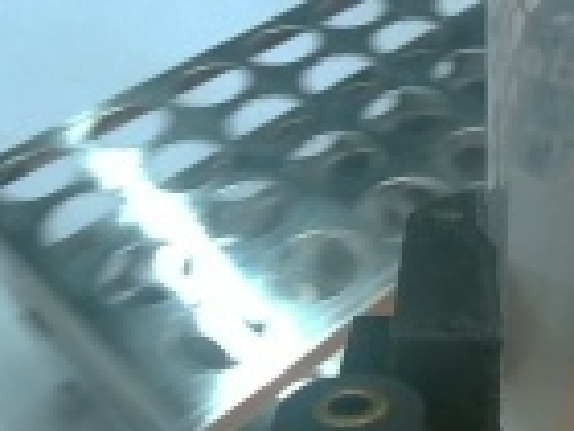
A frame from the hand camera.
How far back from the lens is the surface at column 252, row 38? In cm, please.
24.8 centimeters

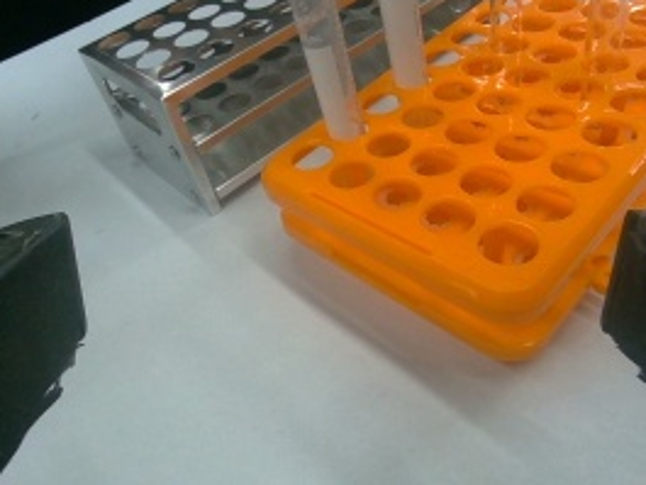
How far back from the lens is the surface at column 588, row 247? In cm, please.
17.0 centimeters

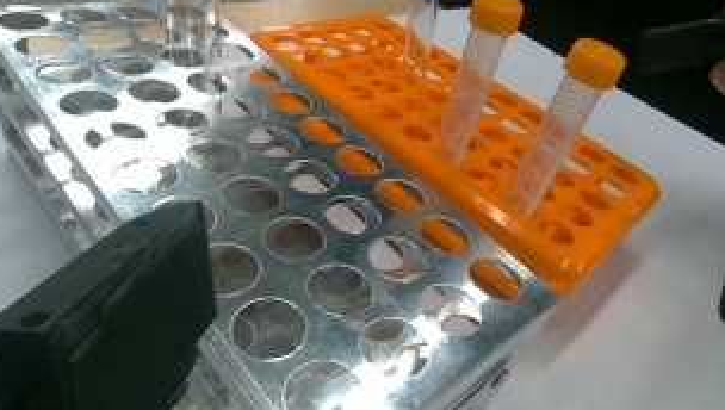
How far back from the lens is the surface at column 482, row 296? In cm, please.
15.9 centimeters

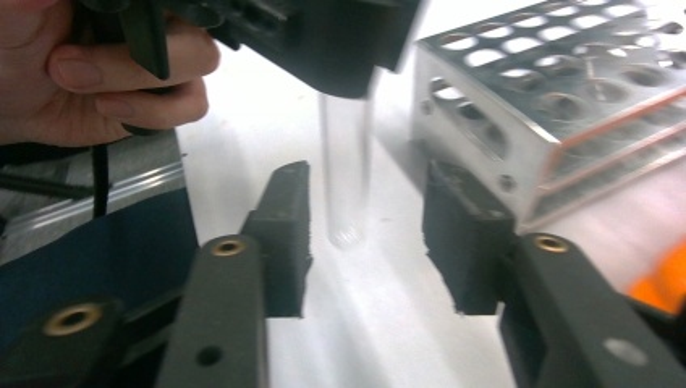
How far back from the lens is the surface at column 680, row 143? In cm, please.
20.4 centimeters

